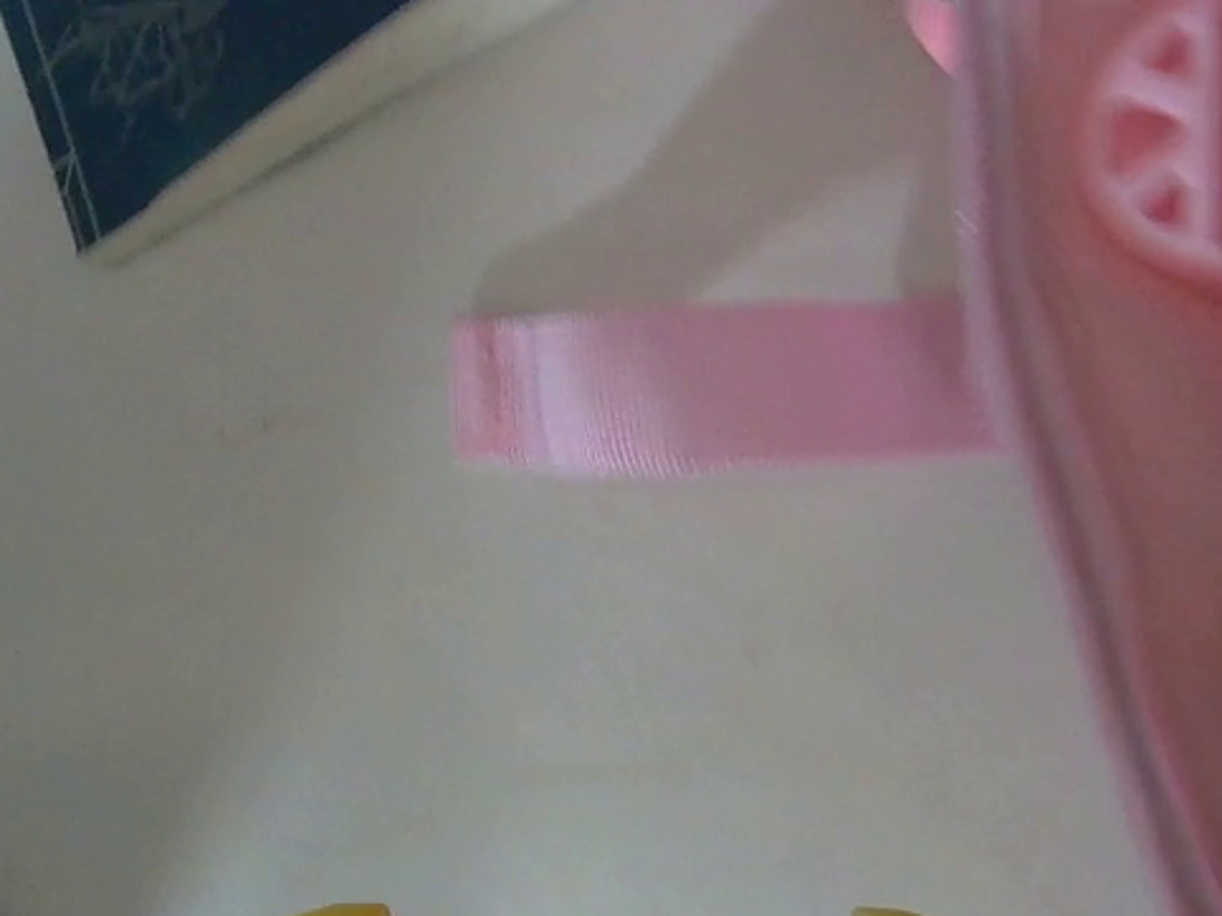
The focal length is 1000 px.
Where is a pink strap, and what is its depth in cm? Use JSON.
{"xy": [689, 390], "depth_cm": 16.6}
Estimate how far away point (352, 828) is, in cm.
20.7
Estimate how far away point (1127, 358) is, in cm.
10.6
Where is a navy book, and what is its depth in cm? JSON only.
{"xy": [170, 94], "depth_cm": 19.0}
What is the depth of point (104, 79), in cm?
19.7
